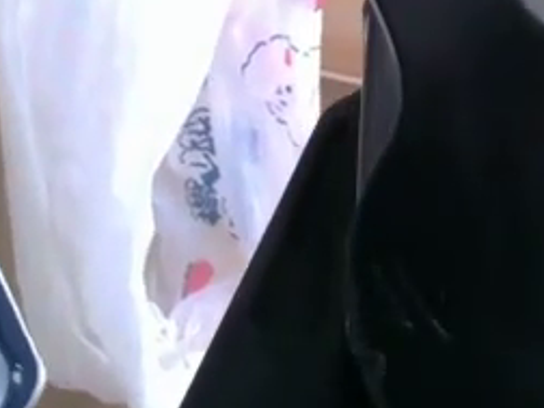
### What's the z-distance of point column 335, row 1 from the camera?
78.6 centimeters.

### What's the z-distance of point column 55, row 327 from the camera?
38.1 centimeters.

### What's the z-distance of point column 152, row 29 from the camera?
29.3 centimeters.

### What's the z-distance of point column 165, row 46 from the camera?
29.3 centimeters.

### What's the z-distance of point column 195, row 298 from the camera?
50.6 centimeters.

